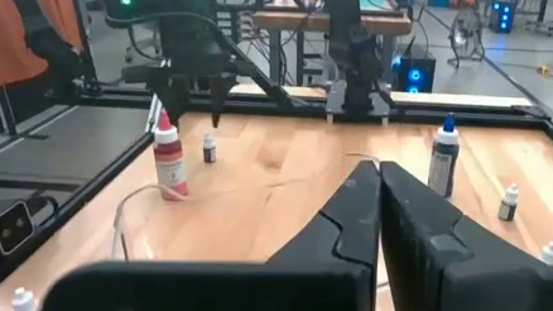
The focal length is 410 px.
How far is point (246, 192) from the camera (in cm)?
55.8
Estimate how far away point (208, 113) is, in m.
0.825
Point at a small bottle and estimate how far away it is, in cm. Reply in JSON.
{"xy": [167, 149], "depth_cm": 50.9}
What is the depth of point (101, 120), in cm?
290.9
